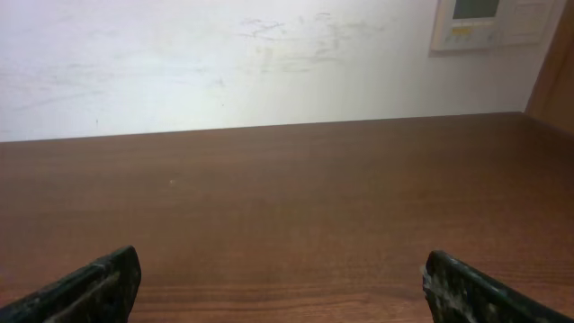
- The surface at <540, 245> — depth?
- 31.9 cm
- So how far away from us is the surface at <380, 30> in this picture?
- 54.8 cm
- The surface at <392, 293> is it farther from camera than the surface at <369, 204>?
- no
- How far is the surface at <154, 20> from me, looking through this camera?
- 51.5 cm
- Hey, which is nearer the camera, the surface at <382, 183> or the surface at <284, 67>?
- the surface at <382, 183>
